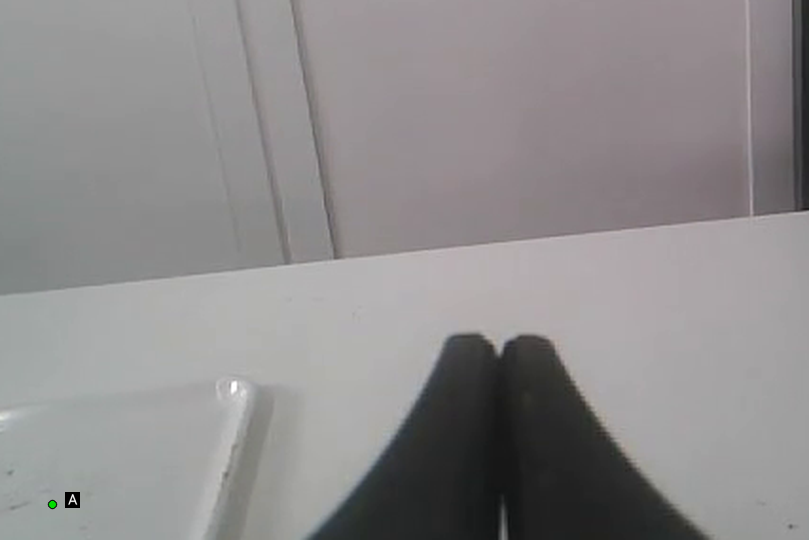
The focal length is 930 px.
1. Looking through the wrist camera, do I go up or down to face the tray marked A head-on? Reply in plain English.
In my own camera frame, to point at the tray marked A I have to go down.
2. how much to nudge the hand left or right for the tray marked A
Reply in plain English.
In the left-right direction, the tray marked A is displaced from the claw by 8.3 inches to the left.
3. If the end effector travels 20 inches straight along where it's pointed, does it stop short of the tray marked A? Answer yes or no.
No.
